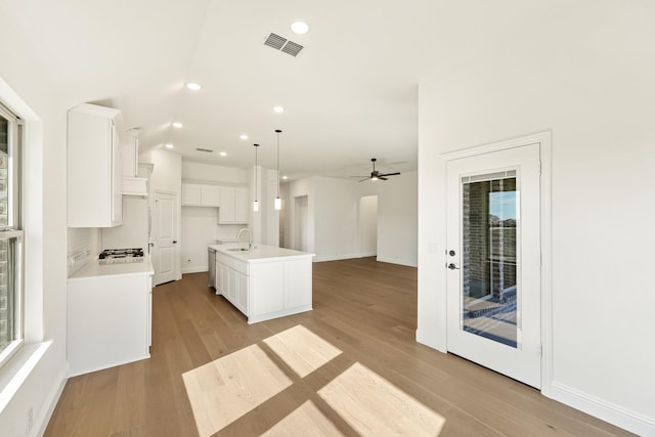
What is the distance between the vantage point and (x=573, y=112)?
2082mm

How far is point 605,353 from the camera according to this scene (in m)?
1.95

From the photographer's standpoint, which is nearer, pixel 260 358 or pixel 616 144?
pixel 616 144

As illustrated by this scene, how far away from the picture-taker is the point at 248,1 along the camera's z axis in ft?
6.64

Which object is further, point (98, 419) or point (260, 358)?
point (260, 358)

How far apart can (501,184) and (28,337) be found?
386 centimetres

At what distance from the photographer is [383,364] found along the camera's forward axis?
268cm

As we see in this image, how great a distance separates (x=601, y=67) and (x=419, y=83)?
1578 mm

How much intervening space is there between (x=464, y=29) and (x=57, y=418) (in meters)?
4.30

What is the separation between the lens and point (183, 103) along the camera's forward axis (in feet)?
12.5

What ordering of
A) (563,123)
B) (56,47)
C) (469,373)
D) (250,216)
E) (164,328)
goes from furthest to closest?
(250,216), (164,328), (469,373), (563,123), (56,47)

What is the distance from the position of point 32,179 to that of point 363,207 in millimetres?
9295

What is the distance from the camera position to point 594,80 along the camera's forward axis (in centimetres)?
199

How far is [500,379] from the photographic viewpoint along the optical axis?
7.95ft

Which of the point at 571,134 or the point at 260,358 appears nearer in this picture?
the point at 571,134

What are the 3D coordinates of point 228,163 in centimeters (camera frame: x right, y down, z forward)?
(-265, -148, 742)

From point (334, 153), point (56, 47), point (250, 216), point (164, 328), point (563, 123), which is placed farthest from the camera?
point (250, 216)

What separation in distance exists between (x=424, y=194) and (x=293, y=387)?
2309 mm

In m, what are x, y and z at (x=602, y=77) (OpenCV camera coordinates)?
(1.94, -1.00, 1.96)

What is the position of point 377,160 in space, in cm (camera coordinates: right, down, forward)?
(128, -150, 712)

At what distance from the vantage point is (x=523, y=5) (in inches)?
80.7

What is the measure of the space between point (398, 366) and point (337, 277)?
13.4 feet

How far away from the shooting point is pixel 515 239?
2459 millimetres
